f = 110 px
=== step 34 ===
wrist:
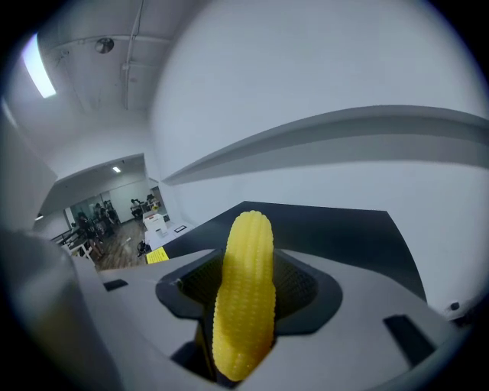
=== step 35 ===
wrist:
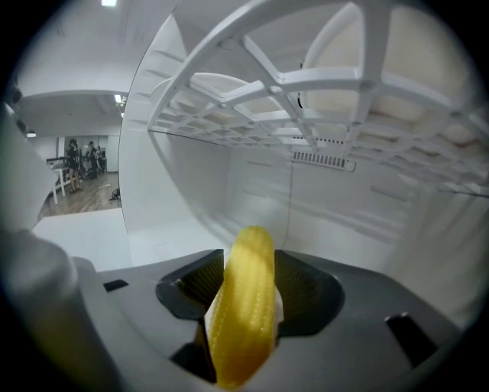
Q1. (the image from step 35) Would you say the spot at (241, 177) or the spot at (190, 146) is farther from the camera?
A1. spot at (241, 177)

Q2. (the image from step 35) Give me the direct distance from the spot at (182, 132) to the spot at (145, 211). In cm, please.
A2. 13.2

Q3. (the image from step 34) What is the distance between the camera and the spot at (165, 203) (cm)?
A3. 202.5

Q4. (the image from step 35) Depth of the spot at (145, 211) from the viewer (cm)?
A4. 14.5

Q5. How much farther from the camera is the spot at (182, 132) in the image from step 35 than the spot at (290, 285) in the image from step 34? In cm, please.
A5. 6.8

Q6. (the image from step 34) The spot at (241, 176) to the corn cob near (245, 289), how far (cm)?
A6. 65.9

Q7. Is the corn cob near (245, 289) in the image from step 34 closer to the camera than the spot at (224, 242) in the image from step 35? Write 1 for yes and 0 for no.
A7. 1

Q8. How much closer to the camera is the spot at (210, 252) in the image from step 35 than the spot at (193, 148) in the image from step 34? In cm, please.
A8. 60.4

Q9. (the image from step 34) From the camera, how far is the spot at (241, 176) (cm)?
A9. 71.6

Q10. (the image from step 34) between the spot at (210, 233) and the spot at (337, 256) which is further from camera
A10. spot at (210, 233)

